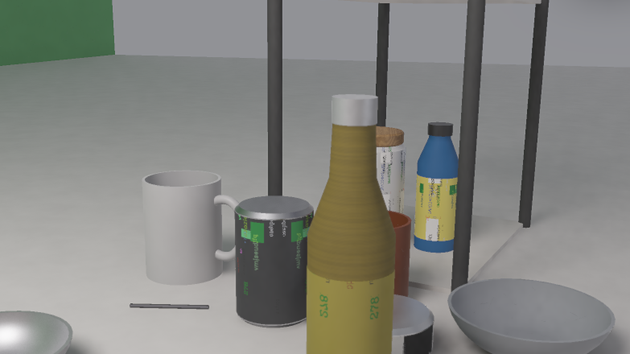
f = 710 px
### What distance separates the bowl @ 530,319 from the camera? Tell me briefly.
66.0 cm.

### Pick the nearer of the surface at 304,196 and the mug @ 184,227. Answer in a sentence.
The mug @ 184,227 is in front.

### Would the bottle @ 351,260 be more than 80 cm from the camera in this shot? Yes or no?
No.

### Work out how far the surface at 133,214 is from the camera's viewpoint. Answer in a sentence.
I'd estimate 103.4 cm.

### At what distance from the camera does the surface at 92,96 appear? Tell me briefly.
Somewhere near 255.7 cm.

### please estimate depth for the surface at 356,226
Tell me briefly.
45.3 cm or so.

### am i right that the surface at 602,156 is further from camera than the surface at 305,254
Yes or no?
Yes.

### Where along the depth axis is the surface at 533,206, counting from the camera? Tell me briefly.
About 110.2 cm.

